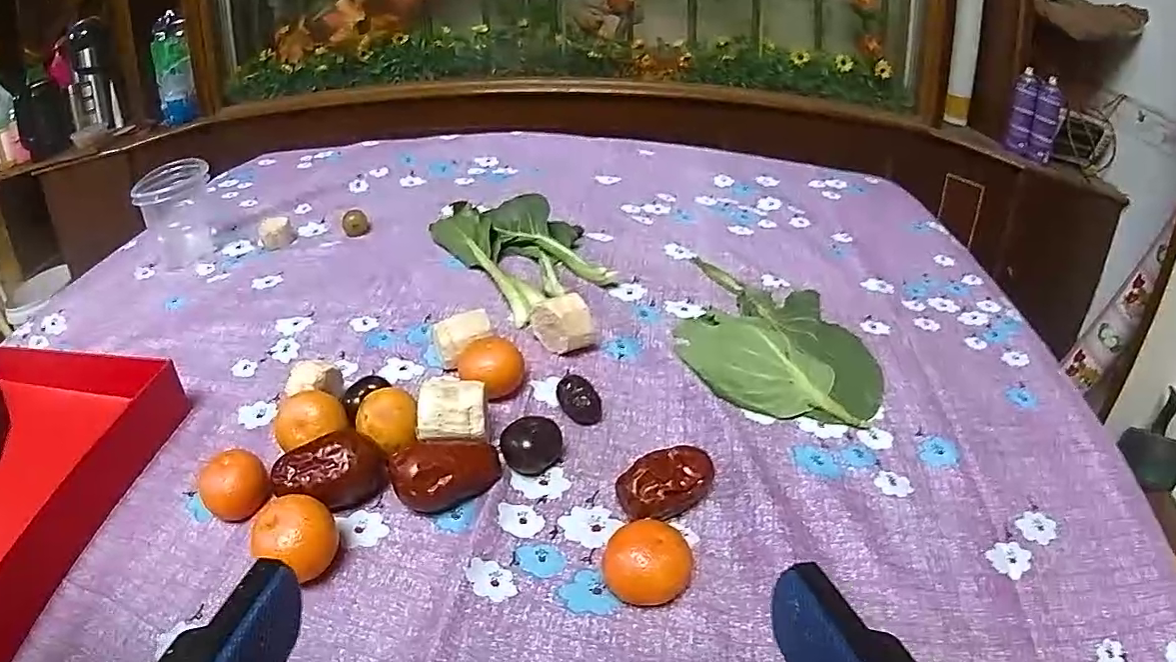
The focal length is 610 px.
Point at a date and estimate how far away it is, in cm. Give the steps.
Pixel: (665, 480)
Edge pixels: (647, 453), (685, 513)
Span in the image = sqrt((685 - 647)**2 + (513 - 453)**2) = 71 px
Actual span ~ 3.0 cm
Distance = focal length * actual span / span in the image = 610 * 3.0 / 71 = 25.8 cm
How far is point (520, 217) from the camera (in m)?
0.474
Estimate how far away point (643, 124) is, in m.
1.256
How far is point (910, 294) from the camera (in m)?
0.419
